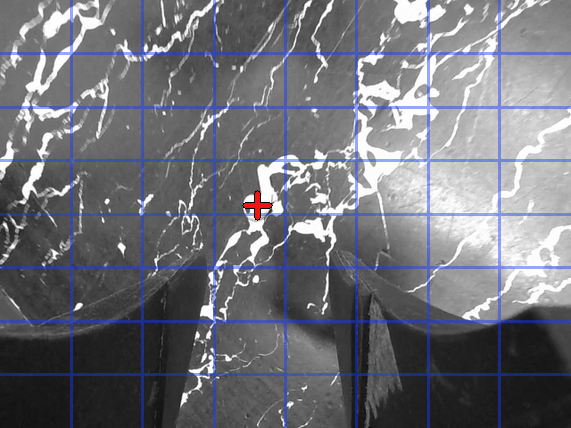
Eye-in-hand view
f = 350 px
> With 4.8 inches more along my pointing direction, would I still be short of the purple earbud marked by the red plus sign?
No.
